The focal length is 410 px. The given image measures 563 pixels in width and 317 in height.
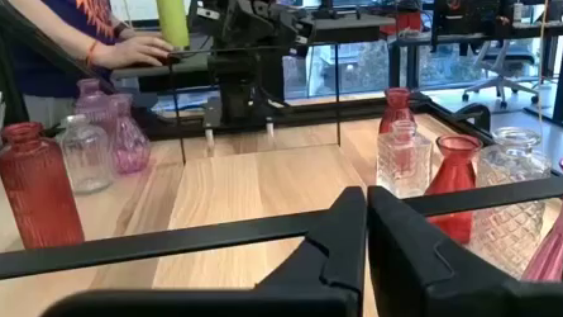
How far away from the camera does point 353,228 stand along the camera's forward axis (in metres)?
0.078

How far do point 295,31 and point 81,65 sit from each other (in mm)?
427

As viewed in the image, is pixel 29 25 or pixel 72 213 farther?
pixel 29 25

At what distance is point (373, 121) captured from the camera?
758 millimetres

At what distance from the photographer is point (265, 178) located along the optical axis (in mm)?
467

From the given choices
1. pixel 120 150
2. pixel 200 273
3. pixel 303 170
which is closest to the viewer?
pixel 200 273

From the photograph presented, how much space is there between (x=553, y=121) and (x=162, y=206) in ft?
11.800

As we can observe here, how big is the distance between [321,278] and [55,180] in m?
0.427

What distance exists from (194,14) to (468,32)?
2.250 meters

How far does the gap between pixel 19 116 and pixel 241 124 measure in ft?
1.175

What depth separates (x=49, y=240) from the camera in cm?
43.3

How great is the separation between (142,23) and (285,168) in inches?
122.47

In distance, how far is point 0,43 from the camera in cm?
67.1

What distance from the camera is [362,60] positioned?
297.5 cm

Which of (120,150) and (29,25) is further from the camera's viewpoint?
(29,25)

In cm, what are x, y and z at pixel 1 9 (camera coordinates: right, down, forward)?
(-42.2, -22.7, 65.5)

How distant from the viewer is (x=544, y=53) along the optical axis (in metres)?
3.215

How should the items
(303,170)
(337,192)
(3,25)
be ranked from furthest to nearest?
(3,25), (303,170), (337,192)

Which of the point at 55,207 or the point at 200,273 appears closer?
the point at 200,273

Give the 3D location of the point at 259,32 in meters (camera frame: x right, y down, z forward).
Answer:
(-0.026, -0.162, 0.524)

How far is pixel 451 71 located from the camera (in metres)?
3.719

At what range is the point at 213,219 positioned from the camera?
1.296ft

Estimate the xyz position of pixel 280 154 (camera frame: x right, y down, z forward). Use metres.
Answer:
(0.000, -0.006, 0.526)
